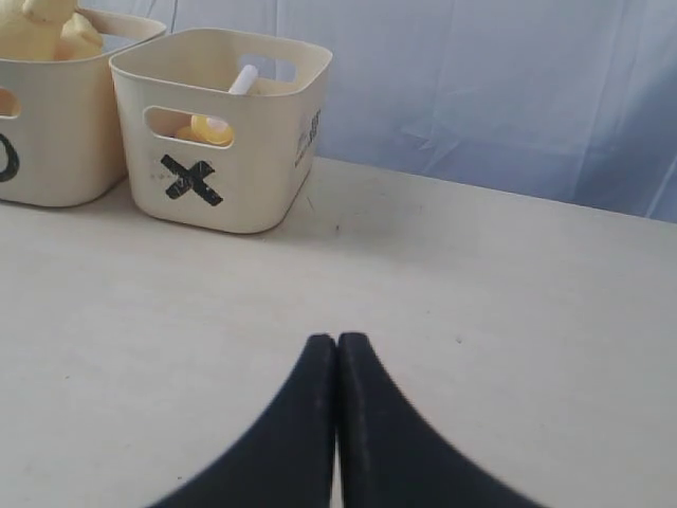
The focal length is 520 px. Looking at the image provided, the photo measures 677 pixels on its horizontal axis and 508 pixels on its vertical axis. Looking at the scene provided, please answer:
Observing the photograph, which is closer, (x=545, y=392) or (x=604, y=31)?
(x=545, y=392)

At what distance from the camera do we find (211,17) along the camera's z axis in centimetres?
77.8

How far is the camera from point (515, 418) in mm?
351

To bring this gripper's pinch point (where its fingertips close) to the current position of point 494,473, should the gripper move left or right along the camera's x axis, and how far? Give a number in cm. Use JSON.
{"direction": "right", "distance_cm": 9.4}

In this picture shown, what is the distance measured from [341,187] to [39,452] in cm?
41.0

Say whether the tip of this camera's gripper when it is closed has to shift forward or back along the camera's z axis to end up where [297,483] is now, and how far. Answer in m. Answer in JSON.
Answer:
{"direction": "back", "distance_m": 0.057}

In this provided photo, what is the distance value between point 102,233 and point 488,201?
430 mm

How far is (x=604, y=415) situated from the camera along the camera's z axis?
36.2 centimetres

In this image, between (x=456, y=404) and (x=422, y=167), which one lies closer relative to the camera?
(x=456, y=404)

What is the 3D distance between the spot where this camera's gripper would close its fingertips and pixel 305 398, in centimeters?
3.4

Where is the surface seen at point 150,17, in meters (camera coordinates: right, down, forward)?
(-0.283, -0.328, 0.802)

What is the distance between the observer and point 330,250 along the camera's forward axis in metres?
0.501

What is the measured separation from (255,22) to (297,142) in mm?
356

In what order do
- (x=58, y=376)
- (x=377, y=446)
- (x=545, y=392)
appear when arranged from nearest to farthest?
(x=377, y=446)
(x=58, y=376)
(x=545, y=392)

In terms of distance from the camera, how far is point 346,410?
0.089 m

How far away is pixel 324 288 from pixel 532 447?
0.197 m

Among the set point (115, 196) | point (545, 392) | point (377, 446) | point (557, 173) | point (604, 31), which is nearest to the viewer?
point (377, 446)

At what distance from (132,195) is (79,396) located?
0.233 meters

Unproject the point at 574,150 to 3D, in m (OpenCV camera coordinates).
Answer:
(0.337, -0.116, 0.743)

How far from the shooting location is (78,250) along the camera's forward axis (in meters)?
0.453

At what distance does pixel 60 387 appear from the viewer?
1.077ft

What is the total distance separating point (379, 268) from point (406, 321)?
7.4cm

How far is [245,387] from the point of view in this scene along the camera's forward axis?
34.5 cm

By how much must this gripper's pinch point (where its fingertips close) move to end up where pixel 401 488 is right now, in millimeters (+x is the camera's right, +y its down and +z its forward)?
(8, -2, -59)

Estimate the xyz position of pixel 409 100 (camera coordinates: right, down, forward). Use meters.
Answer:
(0.107, -0.195, 0.765)

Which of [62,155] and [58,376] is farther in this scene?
[62,155]

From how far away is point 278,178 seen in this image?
48.3 centimetres
